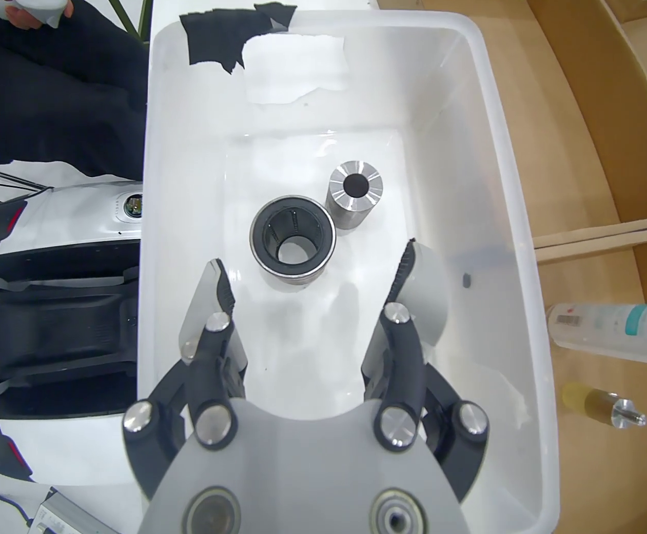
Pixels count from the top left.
Query: In this picture, how far from the camera is the spot at pixel (357,326)? Roughly is fine.
Result: 0.21 m
Query: Estimate the distance between the camera and the spot at pixel (171,199). Roughly is fine.
Result: 0.14 m
Query: Straight-line distance, the spot at pixel (128,306) to the spot at pixel (123,274)? Roughly is fine.
Result: 0.08 m
Query: Is the spot at pixel (467,226) or is the spot at pixel (128,306) the farther one from the camera?
Result: the spot at pixel (128,306)
